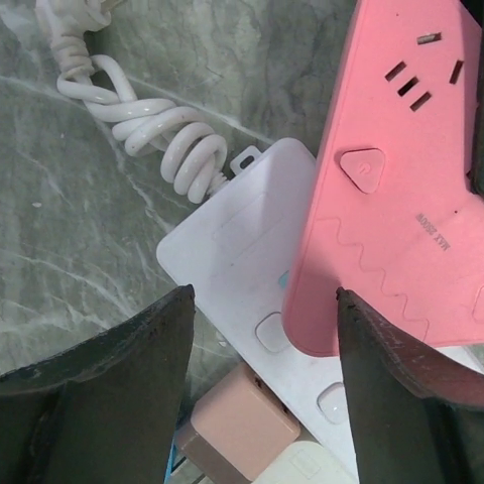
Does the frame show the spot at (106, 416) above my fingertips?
no
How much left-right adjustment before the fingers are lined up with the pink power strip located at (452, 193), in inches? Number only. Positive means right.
2.5
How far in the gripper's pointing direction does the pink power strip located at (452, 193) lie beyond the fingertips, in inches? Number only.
1.0
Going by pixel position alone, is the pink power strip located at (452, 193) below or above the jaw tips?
above
